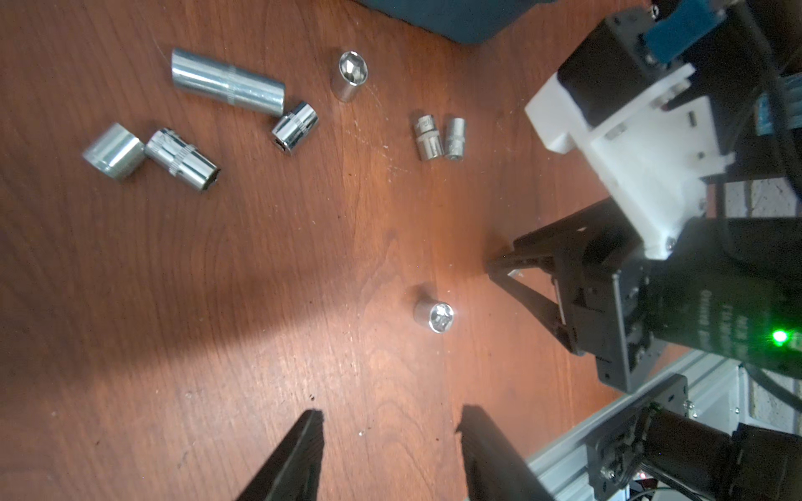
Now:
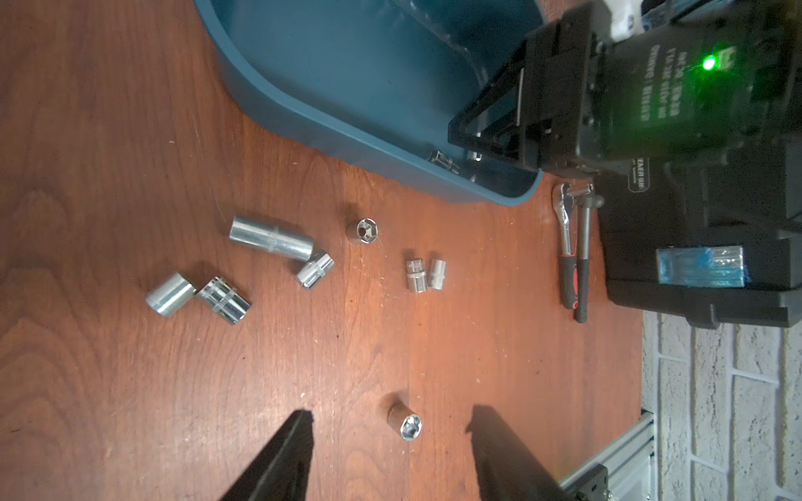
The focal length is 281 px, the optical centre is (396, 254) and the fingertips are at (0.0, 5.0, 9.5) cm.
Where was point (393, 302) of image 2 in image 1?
[404, 178]
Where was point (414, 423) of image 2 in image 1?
[445, 313]
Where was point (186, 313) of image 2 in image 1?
[146, 183]
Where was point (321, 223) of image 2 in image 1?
[297, 75]
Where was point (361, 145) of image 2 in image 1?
out of view
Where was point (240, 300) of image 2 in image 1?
[201, 157]
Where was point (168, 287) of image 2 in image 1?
[109, 141]
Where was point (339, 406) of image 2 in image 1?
[353, 299]
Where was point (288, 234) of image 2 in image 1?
[250, 76]
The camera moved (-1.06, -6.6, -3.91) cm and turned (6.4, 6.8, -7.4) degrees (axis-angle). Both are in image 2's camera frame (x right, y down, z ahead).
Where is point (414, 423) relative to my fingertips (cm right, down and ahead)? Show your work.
Same point in image 1: (445, 313)
Lens distortion: small, but non-square pixels can throw off triangulation
Estimated depth ~ 22.9 cm
Right of the camera ~ 1.5 cm
Down from the camera ~ 12.9 cm
From the fingertips = (right, down, depth) - fingertips = (1.5, 12.9, 22.9) - (0.0, 5.0, 9.5) = (1.5, 7.9, 13.4) cm
Between the fingers? no
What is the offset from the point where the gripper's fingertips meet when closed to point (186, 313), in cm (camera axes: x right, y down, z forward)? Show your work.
Same point in image 1: (146, 183)
Lens distortion: small
Corrected for the turn = (146, 183) rotated by (-6.4, -6.8, 7.4) degrees = (99, 173)
Parallax in y = 173 - 313 = -140 px
Pixels from centre = 173 - 254 = -81 px
Depth = (focal length * move down - pixels from centre * move ahead) / parallax = (281 * (-6.6) - (-81) * (-3.91)) / (-140) = (-1854.6 - 316.71) / (-140) = -2171.31 / (-140) = 15.5 cm
Right of the camera ~ -11.6 cm
Down from the camera ~ 3.1 cm
From the fingertips = (right, down, depth) - fingertips = (-11.6, 3.1, 15.5) - (0.0, 5.0, 9.5) = (-11.6, -1.9, 6.0) cm
Between the fingers? no
